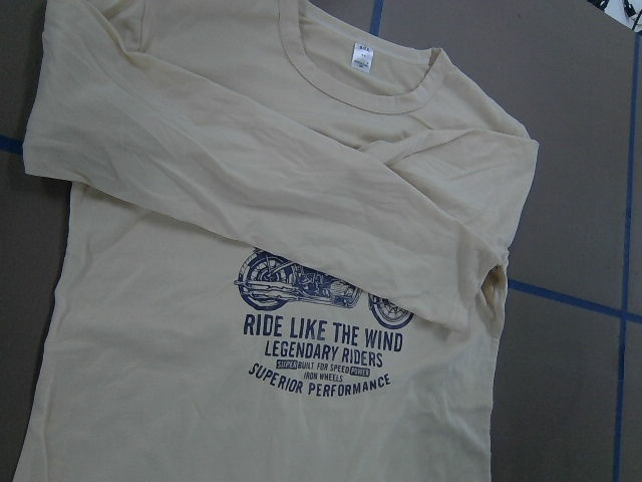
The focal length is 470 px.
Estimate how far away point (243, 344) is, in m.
0.37
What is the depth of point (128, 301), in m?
0.34
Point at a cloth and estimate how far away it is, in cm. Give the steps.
Position in the image: (282, 288)
Edge pixels: (68, 238), (508, 251)
Size in the image = √((508 - 68)² + (251 - 238)²) = 440 px
True size ≈ 40.2 cm
Depth = focal length · true size / size in the image = 470 · 40.2 / 440 = 42.9 cm
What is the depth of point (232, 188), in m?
0.38
